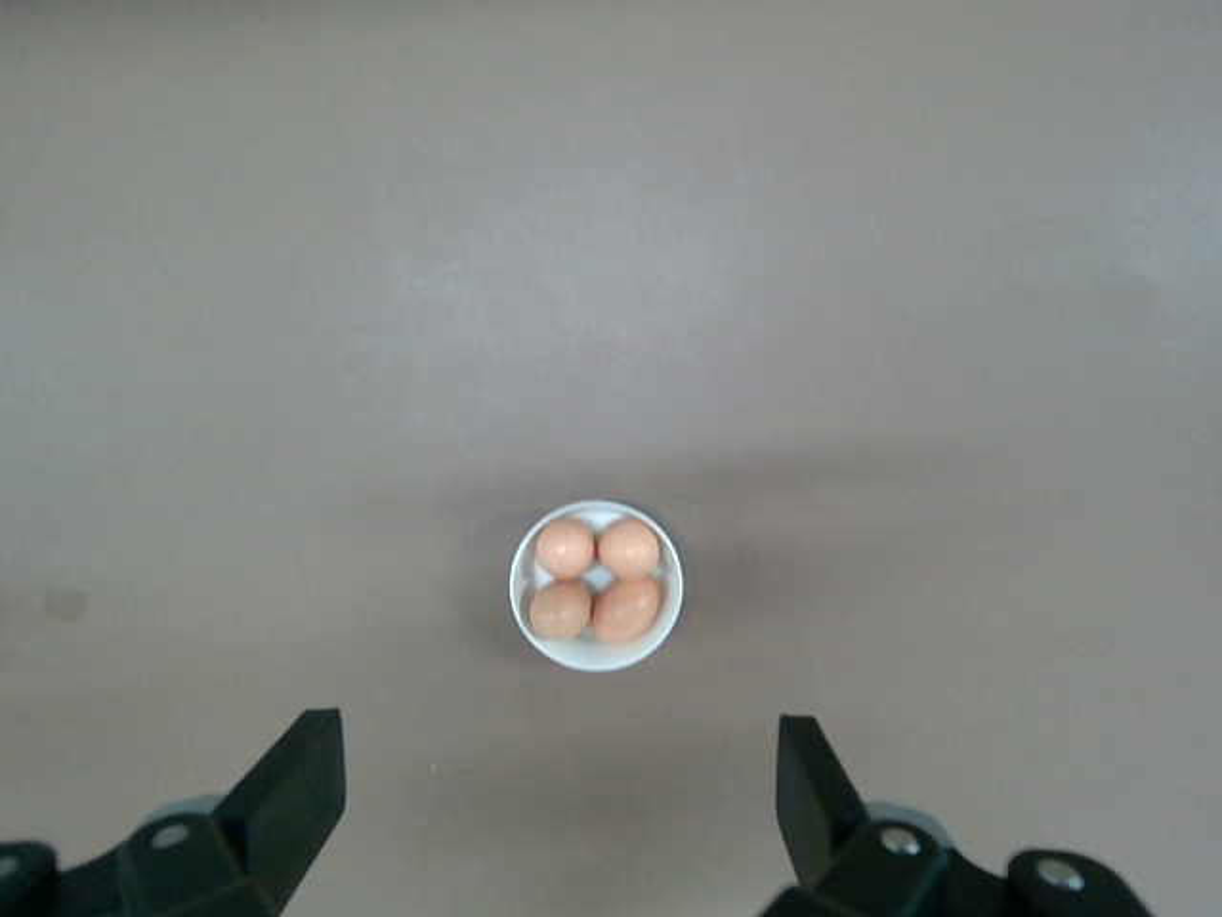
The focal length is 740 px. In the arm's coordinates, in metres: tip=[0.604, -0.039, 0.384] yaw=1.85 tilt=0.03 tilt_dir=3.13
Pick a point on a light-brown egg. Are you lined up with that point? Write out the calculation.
Light-brown egg: at (562, 602)
Where the gripper would land: (591, 500)
Error right in the picture ≈ -0.021 m
Error up in the picture ≈ -0.067 m
Picture right, in the arm's axes = (cos(yaw), sin(yaw)) = (cos(1.85), sin(1.85)) = (-0.276, 0.961)
Picture up, in the arm's axes = (-sin(yaw), cos(yaw)) = (-0.961, -0.276)
Move = error right × picture right + error up × picture up = -0.021 × (-0.276, 0.961) + (-0.067) × (-0.961, -0.276) = (0.070, -0.002) m
Target = tip + move = (0.604, -0.039) + (0.070, -0.002) = (0.674, -0.041) m
Distance to move = √(0.070² + (-0.002)²) = 0.070 m
Lined up (within 0.02 m)? 0.070 ≥ 0.02, so no
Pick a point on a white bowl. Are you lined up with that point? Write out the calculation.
White bowl: at (583, 654)
Where the gripper would land: (591, 500)
Error right in the picture ≈ -0.008 m
Error up in the picture ≈ -0.108 m
Picture right, in the arm's axes = (cos(yaw), sin(yaw)) = (cos(1.85), sin(1.85)) = (-0.276, 0.961)
Picture up, in the arm's axes = (-sin(yaw), cos(yaw)) = (-0.961, -0.276)
Move = error right × picture right + error up × picture up = -0.008 × (-0.276, 0.961) + (-0.108) × (-0.961, -0.276) = (0.106, 0.022) m
Target = tip + move = (0.604, -0.039) + (0.106, 0.022) = (0.710, -0.017) m
Distance to move = √(0.106² + 0.022²) = 0.108 m
Lined up (within 0.02 m)? 0.108 ≥ 0.02, so no
